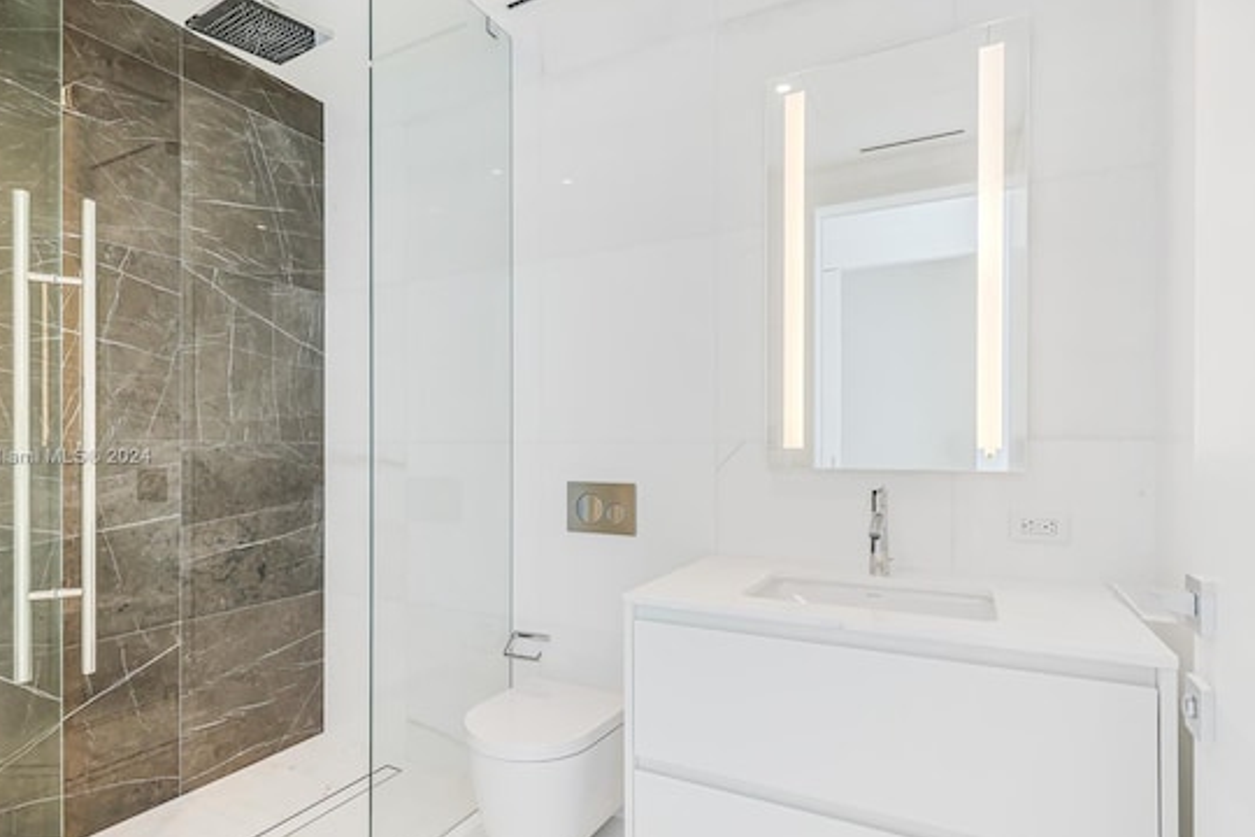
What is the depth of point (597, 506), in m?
2.170
